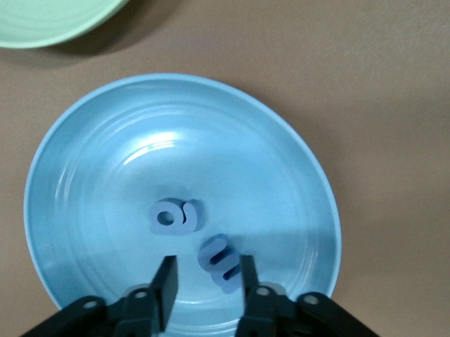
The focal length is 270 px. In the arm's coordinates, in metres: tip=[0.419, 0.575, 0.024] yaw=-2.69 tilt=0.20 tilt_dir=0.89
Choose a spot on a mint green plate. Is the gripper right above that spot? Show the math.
Mint green plate: at (49, 17)
Going straight down, the gripper lands at: (215, 251)
Offset right in the image ≈ -0.102 m
Offset up in the image ≈ 0.153 m
Image right, in the arm's axes = (cos(yaw), sin(yaw)) = (cos(-2.69), sin(-2.69)) = (-0.900, -0.436)
Image up, in the arm's axes = (-sin(yaw), cos(yaw)) = (0.436, -0.900)
Move = offset right × image right + offset up × image up = -0.102 × (-0.900, -0.436) + 0.153 × (0.436, -0.900) = (0.159, -0.093) m
Target = tip + move = (0.419, 0.575) + (0.159, -0.093) = (0.578, 0.482) m
Distance to move = √(0.159² + (-0.093)²) = 0.184 m
Lined up (within 0.02 m)? 0.184 ≥ 0.02, so no
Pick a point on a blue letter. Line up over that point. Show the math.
Blue letter: at (219, 263)
Going straight down, the gripper lands at: (215, 251)
Offset right in the image ≈ 0.003 m
Offset up in the image ≈ -0.008 m
Image right, in the arm's axes = (cos(yaw), sin(yaw)) = (cos(-2.69), sin(-2.69)) = (-0.900, -0.436)
Image up, in the arm's axes = (-sin(yaw), cos(yaw)) = (0.436, -0.900)
Move = offset right × image right + offset up × image up = 0.003 × (-0.900, -0.436) + (-0.008) × (0.436, -0.900) = (-0.006, 0.006) m
Target = tip + move = (0.419, 0.575) + (-0.006, 0.006) = (0.413, 0.581) m
Distance to move = √((-0.006)² + 0.006²) = 0.008 m
Lined up before the move (within 0.02 m)? 0.008 < 0.02, so yes
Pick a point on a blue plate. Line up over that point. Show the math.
Blue plate: at (232, 140)
Going straight down, the gripper lands at: (215, 251)
Offset right in the image ≈ 0.012 m
Offset up in the image ≈ 0.074 m
Image right, in the arm's axes = (cos(yaw), sin(yaw)) = (cos(-2.69), sin(-2.69)) = (-0.900, -0.436)
Image up, in the arm's axes = (-sin(yaw), cos(yaw)) = (0.436, -0.900)
Move = offset right × image right + offset up × image up = 0.012 × (-0.900, -0.436) + 0.074 × (0.436, -0.900) = (0.021, -0.072) m
Target = tip + move = (0.419, 0.575) + (0.021, -0.072) = (0.440, 0.503) m
Distance to move = √(0.021² + (-0.072)²) = 0.075 m
Lined up before the move (within 0.02 m)? 0.075 ≥ 0.02, so no
